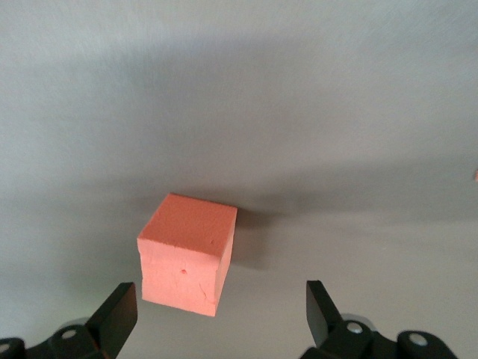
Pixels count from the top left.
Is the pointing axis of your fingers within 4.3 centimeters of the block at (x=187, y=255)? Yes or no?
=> yes
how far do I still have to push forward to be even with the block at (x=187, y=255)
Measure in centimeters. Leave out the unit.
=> 1.9
